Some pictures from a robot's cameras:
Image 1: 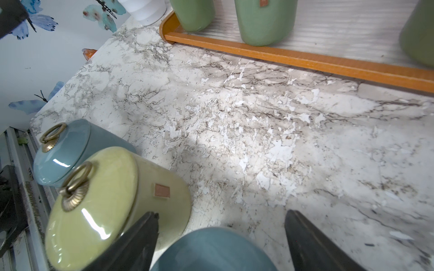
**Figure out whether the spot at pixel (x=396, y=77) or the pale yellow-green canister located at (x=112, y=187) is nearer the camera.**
pale yellow-green canister located at (x=112, y=187)

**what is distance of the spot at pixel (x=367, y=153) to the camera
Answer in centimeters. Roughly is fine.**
14

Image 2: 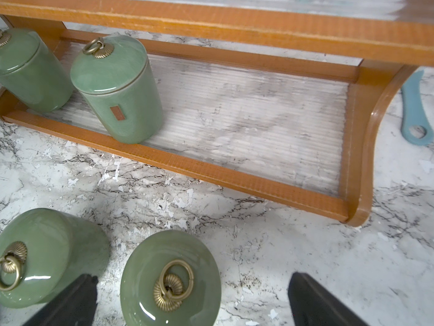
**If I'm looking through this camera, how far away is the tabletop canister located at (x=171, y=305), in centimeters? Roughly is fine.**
13

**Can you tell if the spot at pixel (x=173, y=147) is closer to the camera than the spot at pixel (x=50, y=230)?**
no

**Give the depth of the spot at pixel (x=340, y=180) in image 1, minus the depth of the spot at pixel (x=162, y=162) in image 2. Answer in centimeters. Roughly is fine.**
-10

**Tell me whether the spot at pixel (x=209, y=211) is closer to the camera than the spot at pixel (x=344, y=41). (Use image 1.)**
yes

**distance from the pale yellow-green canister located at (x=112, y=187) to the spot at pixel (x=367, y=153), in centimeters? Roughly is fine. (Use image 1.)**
21

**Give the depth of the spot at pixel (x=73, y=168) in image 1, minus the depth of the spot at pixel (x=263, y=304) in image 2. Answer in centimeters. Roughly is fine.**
-5

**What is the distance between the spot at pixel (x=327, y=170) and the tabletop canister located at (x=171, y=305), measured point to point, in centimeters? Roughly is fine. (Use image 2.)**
22

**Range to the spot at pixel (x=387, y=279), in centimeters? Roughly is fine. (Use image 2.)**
22

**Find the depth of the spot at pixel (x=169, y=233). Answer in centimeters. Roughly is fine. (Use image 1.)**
14

